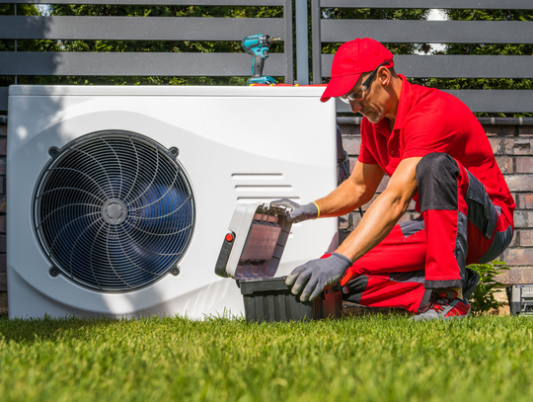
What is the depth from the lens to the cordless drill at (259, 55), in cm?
528.6
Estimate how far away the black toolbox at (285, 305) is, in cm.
473.6
